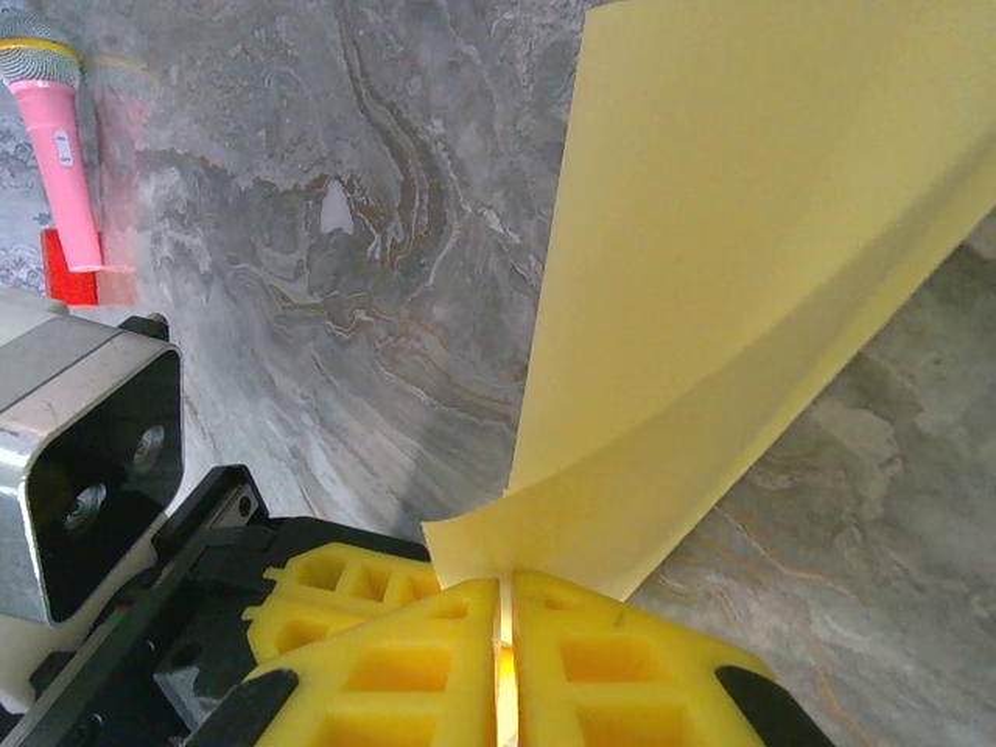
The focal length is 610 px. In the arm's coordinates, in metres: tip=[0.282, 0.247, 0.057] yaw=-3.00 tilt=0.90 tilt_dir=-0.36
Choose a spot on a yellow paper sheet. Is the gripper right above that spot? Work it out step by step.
Yellow paper sheet: pixel (780, 162)
Spot straight below the gripper: (647, 545)
Error right in the image ≈ 0.025 m
Error up in the image ≈ 0.068 m
Image right, in the arm's axes = (cos(yaw), sin(yaw)) = (cos(-3.00), sin(-3.00)) = (-0.990, -0.141)
Image up, in the arm's axes = (-sin(yaw), cos(yaw)) = (0.141, -0.990)
Move = error right × image right + error up × image up = 0.025 × (-0.990, -0.141) + 0.068 × (0.141, -0.990) = (-0.015, -0.071) m
Target = tip + move = (0.282, 0.247) + (-0.015, -0.071) = (0.267, 0.176) m
Length of the move = √((-0.015)² + (-0.071)²) = 0.073 m
Lined up (within 0.02 m)? 0.073 ≥ 0.02, so no
